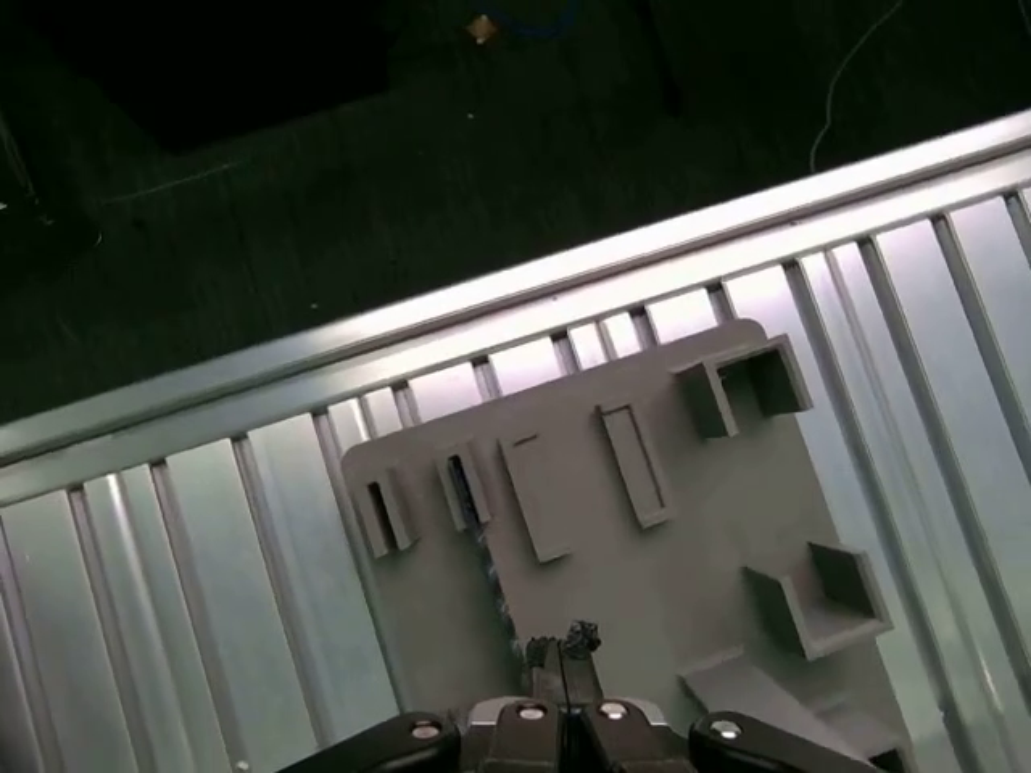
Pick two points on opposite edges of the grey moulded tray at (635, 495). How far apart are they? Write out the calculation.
True size ≈ 21.3 cm
Edge pixels: (396, 680), (836, 534)
Apparent size = √((836 - 396)² + (680 - 534)²) = 464 px
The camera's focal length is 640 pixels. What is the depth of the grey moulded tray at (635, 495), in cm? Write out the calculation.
Distance = focal length · true size / apparent size = 640 · 21.3 / 464 = 29.4 cm
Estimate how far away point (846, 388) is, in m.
0.31
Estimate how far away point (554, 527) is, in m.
0.28
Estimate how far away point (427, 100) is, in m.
1.14
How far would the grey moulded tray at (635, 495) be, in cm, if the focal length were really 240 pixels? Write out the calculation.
Distance = focal length · true size / apparent size = 240 · 21.3 / 464 = 11.0 cm
